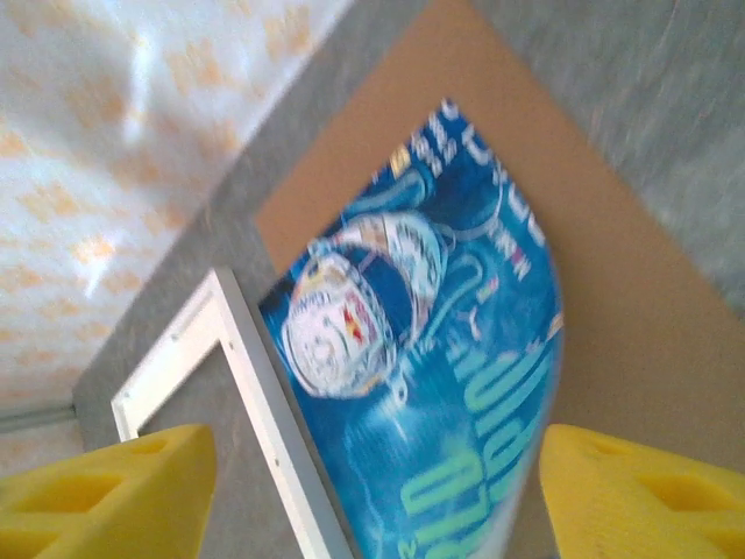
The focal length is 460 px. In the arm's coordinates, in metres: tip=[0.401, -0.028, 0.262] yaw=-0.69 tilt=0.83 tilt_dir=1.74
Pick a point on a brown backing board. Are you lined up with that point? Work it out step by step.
Brown backing board: at (653, 372)
Spot straight below the gripper: (629, 348)
Gap right in the picture ≈ 0.012 m
Gap up in the picture ≈ -0.013 m
Picture right, in the arm's axes = (cos(yaw), sin(yaw)) = (cos(-0.69), sin(-0.69)) = (0.771, -0.637)
Picture up, in the arm's axes = (-sin(yaw), cos(yaw)) = (0.637, 0.771)
Move = gap right · picture right + gap up · picture up = 0.012 · (0.771, -0.637) + (-0.013) · (0.637, 0.771) = (0.001, -0.018) m
Target = tip + move = (0.401, -0.028) + (0.001, -0.018) = (0.402, -0.046) m
Distance to move = √(0.001² + (-0.018)²) = 0.018 m
Lined up (within 0.02 m)? 0.018 < 0.02, so yes
